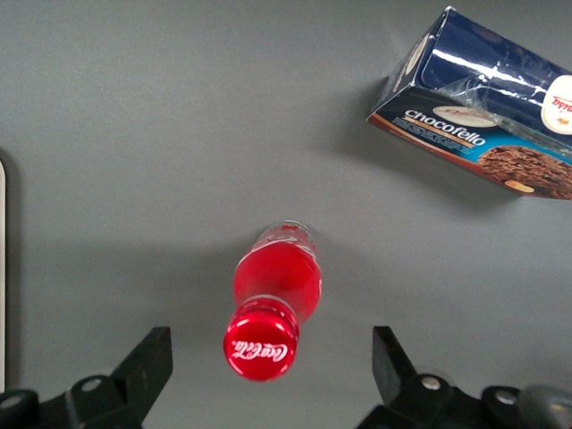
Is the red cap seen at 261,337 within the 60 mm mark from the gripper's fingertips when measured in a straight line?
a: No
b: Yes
b
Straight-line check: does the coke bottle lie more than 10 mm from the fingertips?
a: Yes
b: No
a
